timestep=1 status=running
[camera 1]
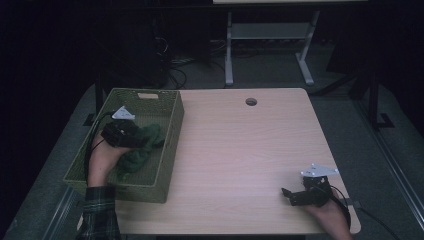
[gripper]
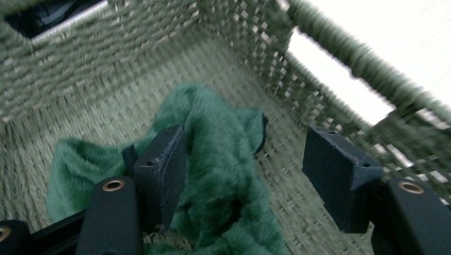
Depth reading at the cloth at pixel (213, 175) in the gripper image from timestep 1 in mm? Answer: ~149 mm
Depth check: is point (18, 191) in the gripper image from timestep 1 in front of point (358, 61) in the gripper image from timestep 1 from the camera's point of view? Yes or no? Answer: No
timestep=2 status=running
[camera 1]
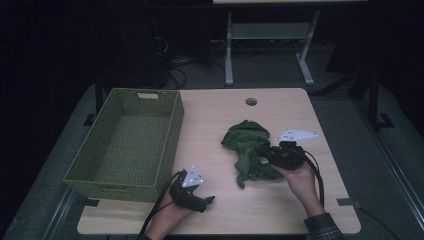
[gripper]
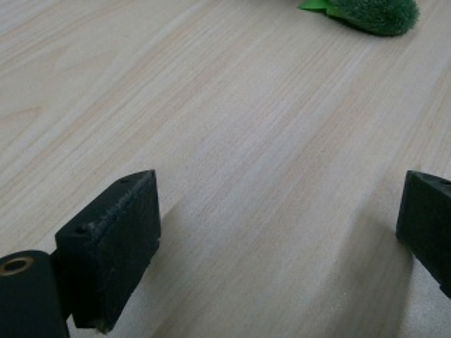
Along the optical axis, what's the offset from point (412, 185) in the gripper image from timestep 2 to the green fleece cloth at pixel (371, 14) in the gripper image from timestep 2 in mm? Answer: ~56 mm
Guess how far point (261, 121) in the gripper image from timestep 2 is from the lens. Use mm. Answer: ~125 mm
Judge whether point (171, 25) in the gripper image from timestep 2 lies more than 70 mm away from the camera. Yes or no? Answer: Yes
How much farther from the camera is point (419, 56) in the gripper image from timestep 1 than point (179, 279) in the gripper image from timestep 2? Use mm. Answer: 152 mm
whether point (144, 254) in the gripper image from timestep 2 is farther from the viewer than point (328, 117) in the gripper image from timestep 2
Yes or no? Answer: No
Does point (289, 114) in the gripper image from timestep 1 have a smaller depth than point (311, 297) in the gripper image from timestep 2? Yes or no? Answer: No
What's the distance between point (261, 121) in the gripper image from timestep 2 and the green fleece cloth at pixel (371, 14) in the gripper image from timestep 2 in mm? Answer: ~74 mm
